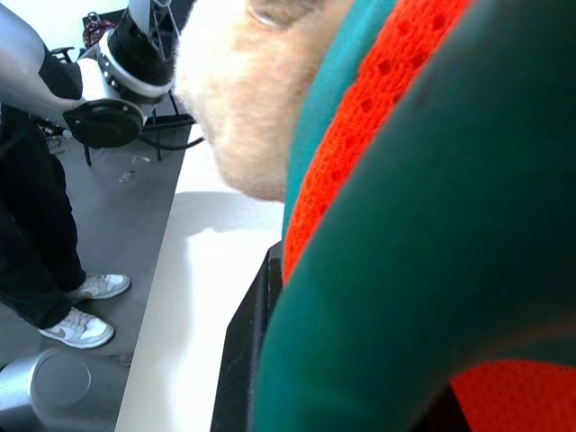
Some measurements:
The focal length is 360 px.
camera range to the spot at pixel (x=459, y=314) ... 2.4 in.
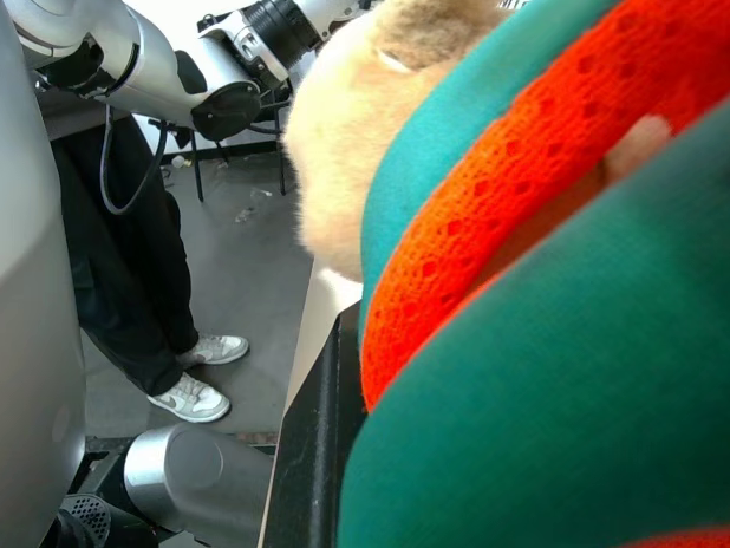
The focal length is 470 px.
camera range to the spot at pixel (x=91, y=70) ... 10.9 in.
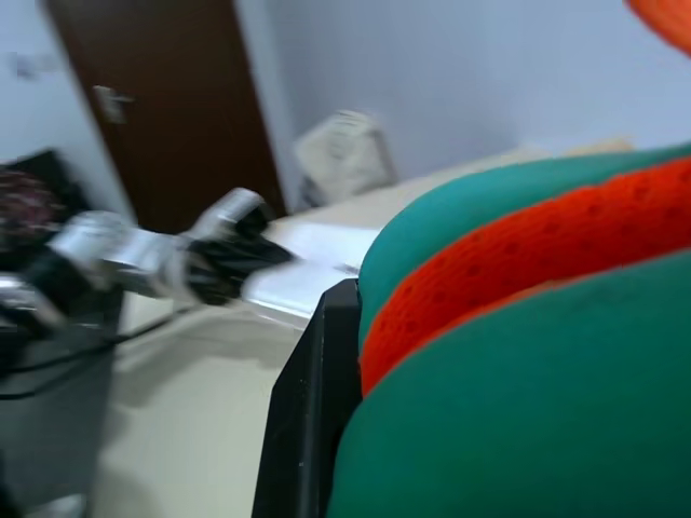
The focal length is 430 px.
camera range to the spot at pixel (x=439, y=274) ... 2.4 in.
